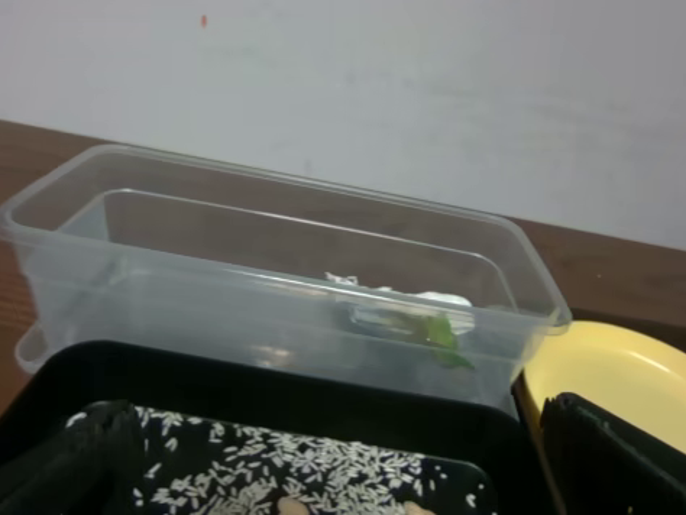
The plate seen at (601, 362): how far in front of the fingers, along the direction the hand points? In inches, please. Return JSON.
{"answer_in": 9.2}
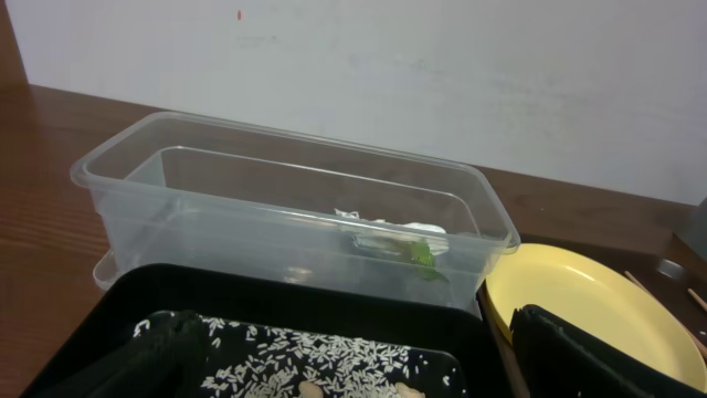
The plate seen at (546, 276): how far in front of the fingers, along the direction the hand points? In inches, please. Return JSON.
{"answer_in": 9.4}
